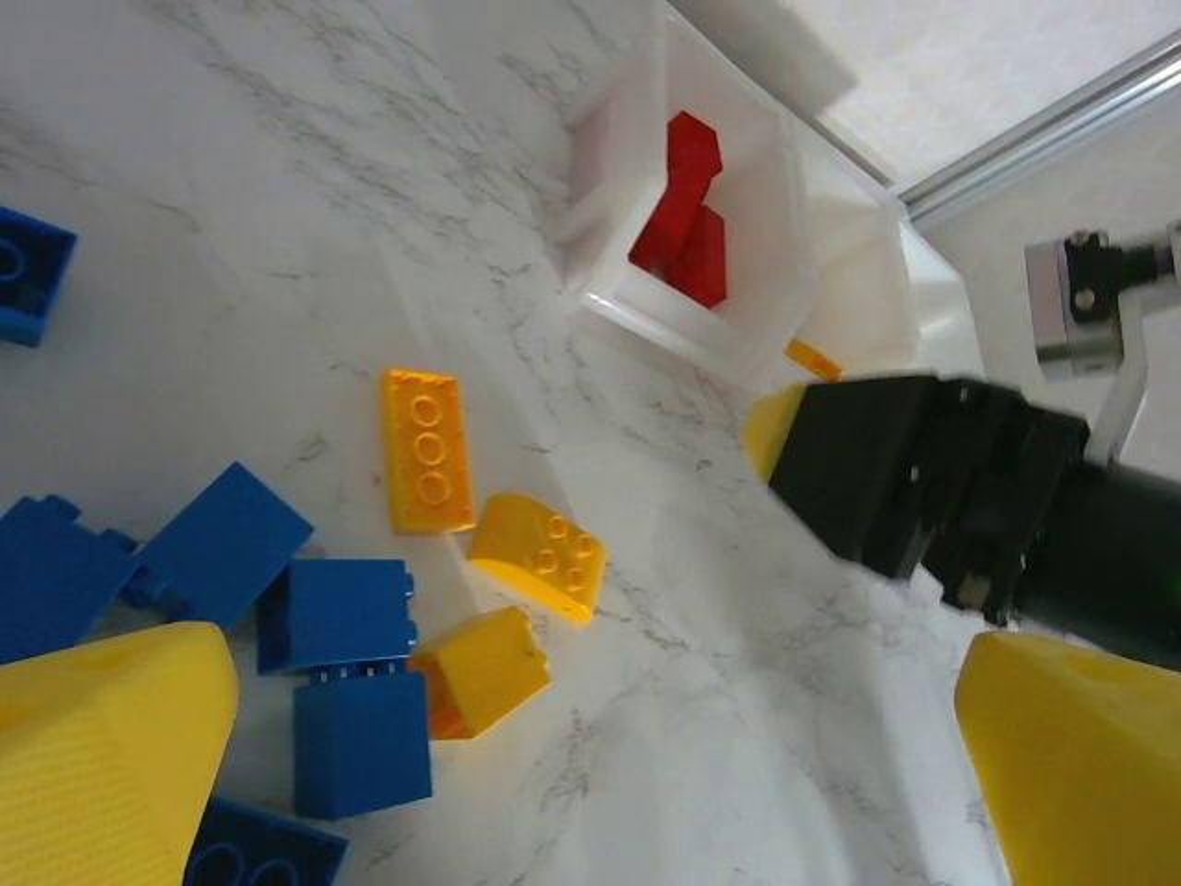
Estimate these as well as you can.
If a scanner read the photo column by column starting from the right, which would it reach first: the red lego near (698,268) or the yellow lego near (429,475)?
the red lego

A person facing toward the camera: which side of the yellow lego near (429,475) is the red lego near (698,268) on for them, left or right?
left

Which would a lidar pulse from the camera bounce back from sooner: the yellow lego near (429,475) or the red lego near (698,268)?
the yellow lego

